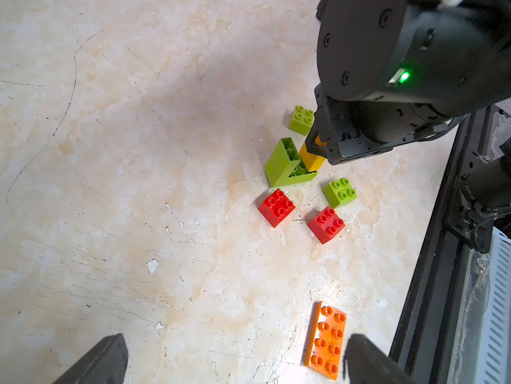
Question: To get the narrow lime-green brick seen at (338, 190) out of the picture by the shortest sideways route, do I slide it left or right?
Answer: right

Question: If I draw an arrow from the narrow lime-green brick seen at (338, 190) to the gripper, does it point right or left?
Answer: left

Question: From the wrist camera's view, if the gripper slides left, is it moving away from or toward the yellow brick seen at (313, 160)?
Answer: away from

